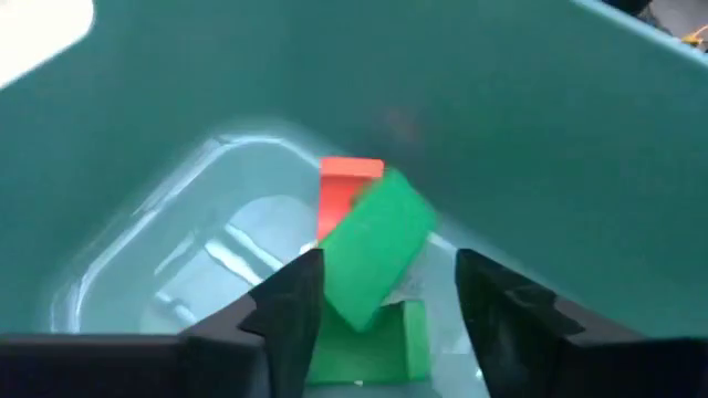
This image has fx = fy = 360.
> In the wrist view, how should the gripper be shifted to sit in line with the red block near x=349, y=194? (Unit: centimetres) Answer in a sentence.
The move is 1.4 cm to the left and 0.6 cm up.
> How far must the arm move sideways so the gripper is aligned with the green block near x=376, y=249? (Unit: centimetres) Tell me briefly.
Something like 0.3 cm to the left.
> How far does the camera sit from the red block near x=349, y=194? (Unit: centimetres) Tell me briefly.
About 15.0 cm from the camera.
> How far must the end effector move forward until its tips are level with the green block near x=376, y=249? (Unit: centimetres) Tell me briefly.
1.7 cm in the pointing direction.
